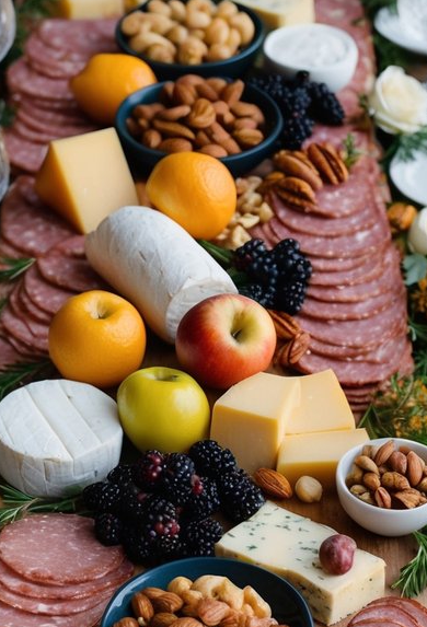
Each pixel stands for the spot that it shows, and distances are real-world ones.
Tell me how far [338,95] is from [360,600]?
1.28 m

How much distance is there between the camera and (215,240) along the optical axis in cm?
241

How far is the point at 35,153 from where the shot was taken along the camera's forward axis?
272 cm

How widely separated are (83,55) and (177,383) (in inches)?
43.7

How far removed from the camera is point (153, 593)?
1.74 metres

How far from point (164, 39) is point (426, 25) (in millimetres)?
524

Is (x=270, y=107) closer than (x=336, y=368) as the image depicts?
No

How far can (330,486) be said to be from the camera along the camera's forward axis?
2014 mm

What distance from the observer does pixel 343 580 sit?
1.80 metres

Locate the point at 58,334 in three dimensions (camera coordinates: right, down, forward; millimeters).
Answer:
(-233, 31, 2121)

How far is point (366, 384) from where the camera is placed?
87.2 inches

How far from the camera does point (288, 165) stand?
8.25ft

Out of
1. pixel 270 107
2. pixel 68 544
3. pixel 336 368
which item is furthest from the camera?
pixel 270 107

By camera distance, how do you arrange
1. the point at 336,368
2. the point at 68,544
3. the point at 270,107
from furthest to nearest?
the point at 270,107 > the point at 336,368 > the point at 68,544

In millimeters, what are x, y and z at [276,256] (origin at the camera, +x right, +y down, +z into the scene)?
(102, -91, 2298)

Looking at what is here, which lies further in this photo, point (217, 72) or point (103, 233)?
point (217, 72)

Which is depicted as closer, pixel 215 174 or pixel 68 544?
pixel 68 544

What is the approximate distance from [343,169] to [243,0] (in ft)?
1.95

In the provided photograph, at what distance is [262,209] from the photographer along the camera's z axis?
2.46 meters

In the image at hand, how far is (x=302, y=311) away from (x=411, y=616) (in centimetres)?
67

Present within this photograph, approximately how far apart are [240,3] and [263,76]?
197 millimetres

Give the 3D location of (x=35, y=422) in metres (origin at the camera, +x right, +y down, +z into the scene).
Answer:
(-0.25, 0.16, 2.00)

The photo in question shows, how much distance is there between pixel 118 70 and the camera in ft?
8.71
